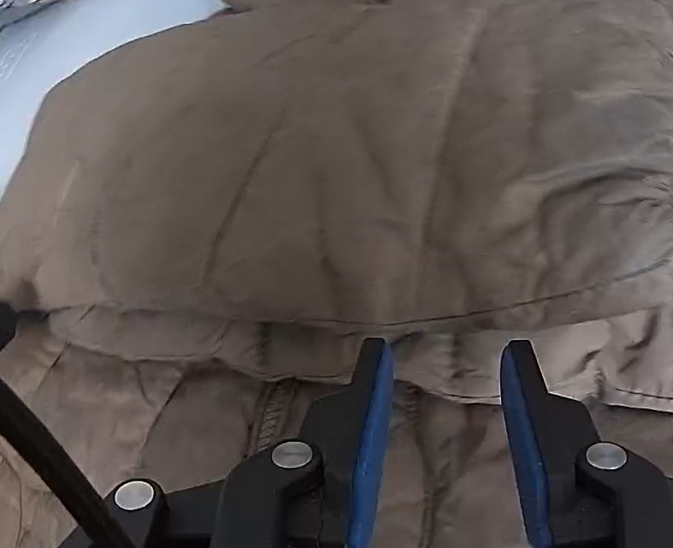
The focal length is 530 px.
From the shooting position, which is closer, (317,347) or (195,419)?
(317,347)

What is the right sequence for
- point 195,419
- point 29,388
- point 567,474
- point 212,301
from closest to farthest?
point 567,474 → point 212,301 → point 195,419 → point 29,388

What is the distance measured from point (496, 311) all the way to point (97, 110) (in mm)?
223

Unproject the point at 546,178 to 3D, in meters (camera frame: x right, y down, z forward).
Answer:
(0.054, -0.024, 0.126)

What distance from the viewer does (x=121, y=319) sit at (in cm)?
20.9

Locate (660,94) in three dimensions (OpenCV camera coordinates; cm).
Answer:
(9.0, -5.0, 12.1)

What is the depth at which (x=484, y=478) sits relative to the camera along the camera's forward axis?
14.2cm

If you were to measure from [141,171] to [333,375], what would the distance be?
4.41 inches

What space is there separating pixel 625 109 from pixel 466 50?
0.059 m

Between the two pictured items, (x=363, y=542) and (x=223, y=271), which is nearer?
(x=363, y=542)

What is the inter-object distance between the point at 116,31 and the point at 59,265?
0.389 m

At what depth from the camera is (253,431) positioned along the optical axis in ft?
0.608

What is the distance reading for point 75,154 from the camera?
0.777 feet

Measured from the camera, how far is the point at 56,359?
0.243m

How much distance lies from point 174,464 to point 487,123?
16.9cm

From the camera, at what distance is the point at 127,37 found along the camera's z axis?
46.3 cm

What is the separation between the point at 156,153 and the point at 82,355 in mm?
106

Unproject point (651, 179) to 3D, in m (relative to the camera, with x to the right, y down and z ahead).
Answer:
(0.079, -0.023, 0.114)

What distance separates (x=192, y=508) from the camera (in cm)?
7.4

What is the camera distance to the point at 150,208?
0.193 meters

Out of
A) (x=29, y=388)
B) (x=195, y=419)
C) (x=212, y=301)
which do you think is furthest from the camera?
(x=29, y=388)

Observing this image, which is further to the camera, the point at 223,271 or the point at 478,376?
the point at 223,271

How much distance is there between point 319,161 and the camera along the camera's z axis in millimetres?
172
